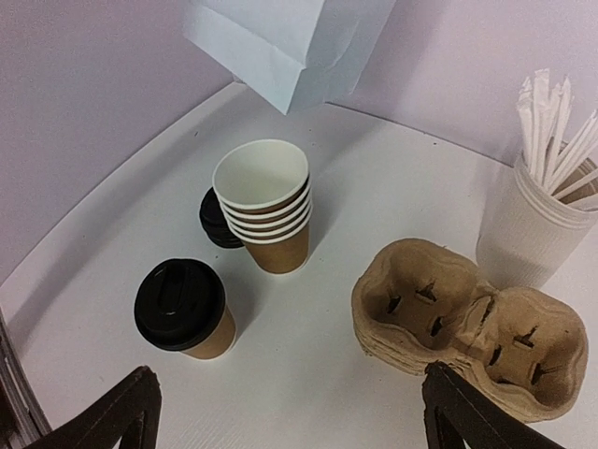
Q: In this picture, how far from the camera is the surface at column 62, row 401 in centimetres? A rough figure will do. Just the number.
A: 30
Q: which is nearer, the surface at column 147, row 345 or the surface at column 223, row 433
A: surface at column 223, row 433
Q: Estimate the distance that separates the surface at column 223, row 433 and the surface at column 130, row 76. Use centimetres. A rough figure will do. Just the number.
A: 60
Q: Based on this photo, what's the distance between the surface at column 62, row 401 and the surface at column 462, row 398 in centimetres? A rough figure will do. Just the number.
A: 45
